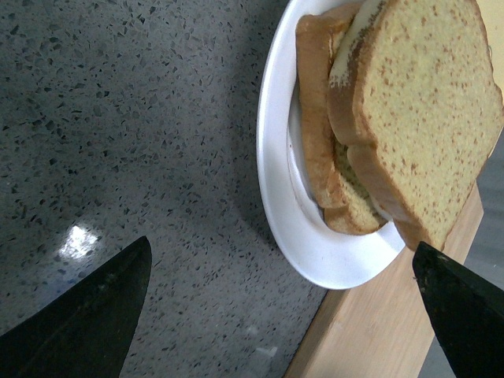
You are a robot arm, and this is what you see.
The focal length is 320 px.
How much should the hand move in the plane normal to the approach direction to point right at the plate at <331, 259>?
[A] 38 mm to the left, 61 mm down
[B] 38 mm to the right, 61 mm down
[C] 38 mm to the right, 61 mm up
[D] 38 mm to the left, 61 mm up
[B] 38 mm to the right, 61 mm down

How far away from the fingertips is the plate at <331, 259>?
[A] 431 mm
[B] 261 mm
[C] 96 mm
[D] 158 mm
[C] 96 mm

